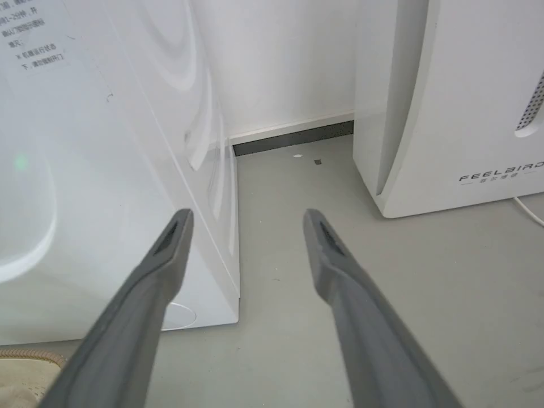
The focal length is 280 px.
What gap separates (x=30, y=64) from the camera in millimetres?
158

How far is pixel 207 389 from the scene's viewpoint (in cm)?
41.7

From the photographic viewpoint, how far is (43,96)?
6.77 inches

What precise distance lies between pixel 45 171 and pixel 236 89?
1.798 feet

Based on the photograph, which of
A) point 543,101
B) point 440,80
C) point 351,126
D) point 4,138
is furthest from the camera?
point 351,126

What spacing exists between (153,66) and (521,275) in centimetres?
61.3

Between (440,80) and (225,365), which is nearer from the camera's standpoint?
(440,80)

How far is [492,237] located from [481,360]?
225 mm

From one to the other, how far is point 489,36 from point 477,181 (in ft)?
0.852

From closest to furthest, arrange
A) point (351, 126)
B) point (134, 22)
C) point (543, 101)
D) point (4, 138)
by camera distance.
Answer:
point (4, 138)
point (134, 22)
point (543, 101)
point (351, 126)

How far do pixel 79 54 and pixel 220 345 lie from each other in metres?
0.449

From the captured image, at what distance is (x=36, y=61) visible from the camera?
157mm

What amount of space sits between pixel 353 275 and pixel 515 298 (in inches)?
20.50

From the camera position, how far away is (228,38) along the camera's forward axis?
614 mm

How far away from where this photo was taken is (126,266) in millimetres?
316

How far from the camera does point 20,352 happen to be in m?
0.330

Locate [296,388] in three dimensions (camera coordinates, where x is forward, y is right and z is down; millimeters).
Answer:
(406, 34, 267)

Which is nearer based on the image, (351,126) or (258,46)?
(258,46)

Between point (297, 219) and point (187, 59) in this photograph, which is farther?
point (297, 219)

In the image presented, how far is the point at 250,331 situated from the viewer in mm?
470

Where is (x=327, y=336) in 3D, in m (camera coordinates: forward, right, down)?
(0.451, 0.087, 0.209)

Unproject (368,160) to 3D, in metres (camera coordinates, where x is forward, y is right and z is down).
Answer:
(0.580, 0.191, -0.087)

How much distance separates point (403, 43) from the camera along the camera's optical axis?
1.220 ft
